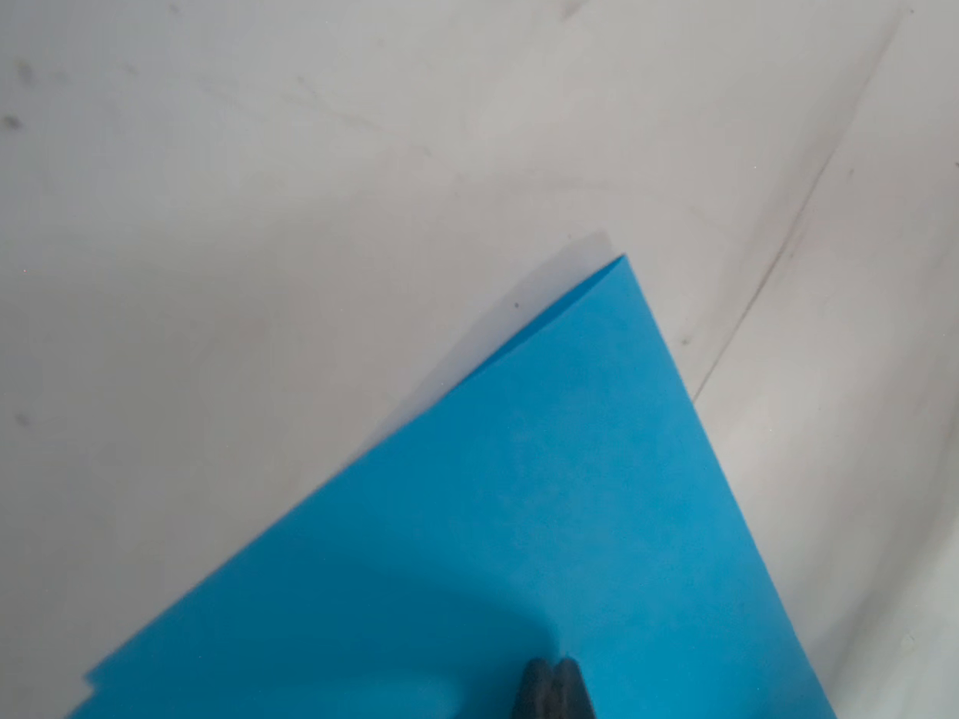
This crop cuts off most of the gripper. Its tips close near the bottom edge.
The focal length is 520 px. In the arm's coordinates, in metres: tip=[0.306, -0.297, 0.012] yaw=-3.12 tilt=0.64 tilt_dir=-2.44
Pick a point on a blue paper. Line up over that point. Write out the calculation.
Blue paper: pixel (536, 527)
Spot straight below the gripper: (536, 685)
Error right in the image ≈ 0.000 m
Error up in the image ≈ 0.029 m
Image right, in the arm's axes = (cos(yaw), sin(yaw)) = (cos(-3.12), sin(-3.12)) = (-1.000, -0.022)
Image up, in the arm's axes = (-sin(yaw), cos(yaw)) = (0.022, -1.000)
Move = error right × image right + error up × image up = 0.000 × (-1.000, -0.022) + 0.029 × (0.022, -1.000) = (0.001, -0.029) m
Goal = tip + move = (0.306, -0.297) + (0.001, -0.029) = (0.307, -0.326) m
Distance to move = √(0.001² + (-0.029)²) = 0.029 m
Lined up already (within 0.02 m)? 0.029 ≥ 0.02, so no
